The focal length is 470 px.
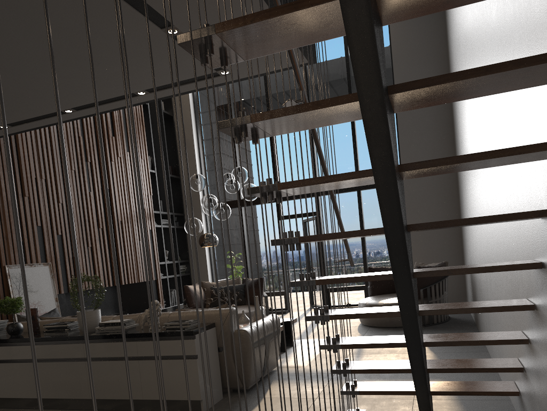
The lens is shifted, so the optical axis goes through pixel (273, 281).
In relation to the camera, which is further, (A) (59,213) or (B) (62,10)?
(A) (59,213)

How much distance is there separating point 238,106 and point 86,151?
3879mm

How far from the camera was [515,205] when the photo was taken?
2.67m

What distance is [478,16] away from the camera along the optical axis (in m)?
3.66

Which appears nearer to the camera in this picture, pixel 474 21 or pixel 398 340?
pixel 398 340

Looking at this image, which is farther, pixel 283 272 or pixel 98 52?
pixel 283 272

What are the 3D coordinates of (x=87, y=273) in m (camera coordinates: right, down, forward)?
(-2.85, -0.12, 7.18)

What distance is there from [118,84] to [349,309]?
7.94ft

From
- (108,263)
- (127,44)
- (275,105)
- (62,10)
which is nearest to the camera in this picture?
(62,10)

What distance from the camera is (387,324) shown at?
697 cm

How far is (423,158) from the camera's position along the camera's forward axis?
8.68 m

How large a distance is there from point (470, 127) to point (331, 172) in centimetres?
463

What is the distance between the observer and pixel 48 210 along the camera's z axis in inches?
258

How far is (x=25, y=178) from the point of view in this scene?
20.2ft

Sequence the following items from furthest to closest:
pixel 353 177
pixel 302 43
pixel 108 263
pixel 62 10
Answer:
pixel 108 263 > pixel 62 10 > pixel 353 177 > pixel 302 43

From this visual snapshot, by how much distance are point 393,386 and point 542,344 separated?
1.32 m

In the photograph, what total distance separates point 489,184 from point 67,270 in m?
5.63

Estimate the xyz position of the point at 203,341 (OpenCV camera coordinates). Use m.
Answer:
(-0.60, 0.51, 4.00)

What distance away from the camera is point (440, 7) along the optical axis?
144cm

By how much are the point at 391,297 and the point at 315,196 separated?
4.91m

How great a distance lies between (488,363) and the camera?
2.95 m

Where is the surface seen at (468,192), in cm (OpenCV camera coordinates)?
(255, -117, 612)

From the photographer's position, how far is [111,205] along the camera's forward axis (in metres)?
7.84
